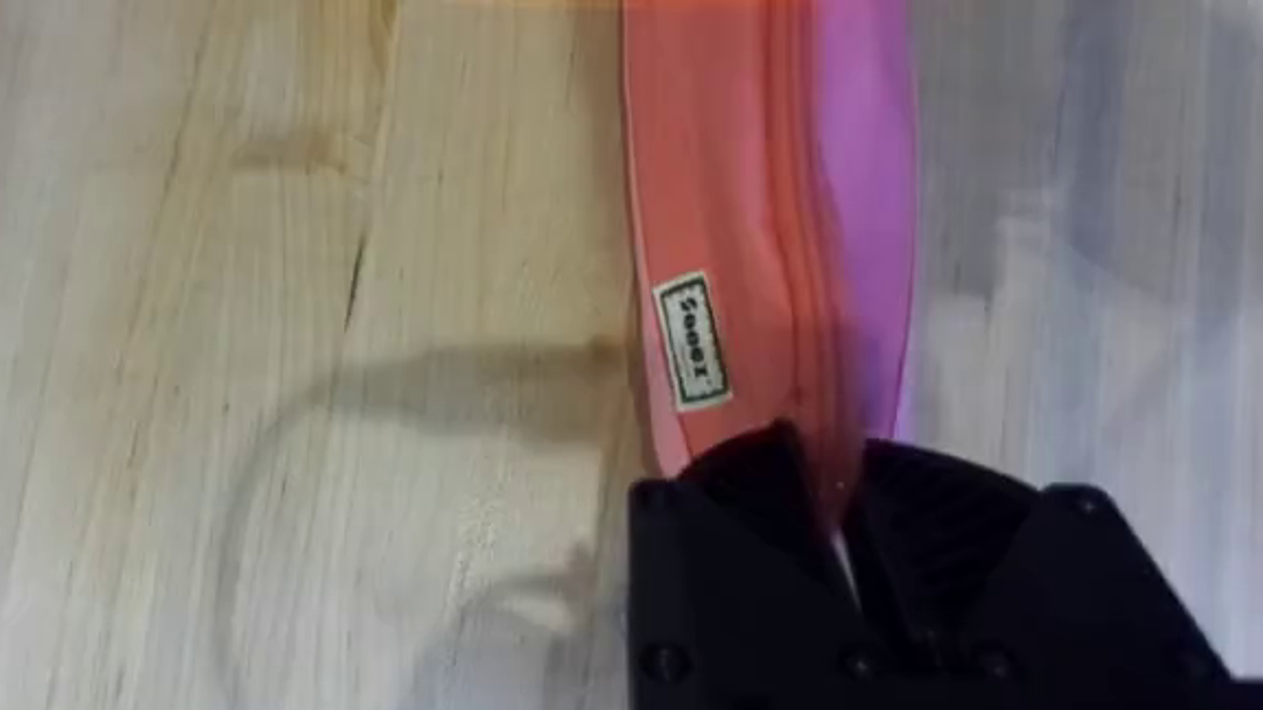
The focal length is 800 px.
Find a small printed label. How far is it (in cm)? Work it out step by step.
Location: (685, 294)
Endpoints: (678, 278), (705, 407)
Apparent span = sqrt((705 - 678)**2 + (407 - 278)**2) = 132 px
True span ~ 3.6 cm
Distance from the camera = focal length * true span / apparent span = 800 * 3.6 / 132 = 21.8 cm
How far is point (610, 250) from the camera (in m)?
0.265
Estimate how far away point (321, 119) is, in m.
0.266
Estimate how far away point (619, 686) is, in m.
0.251
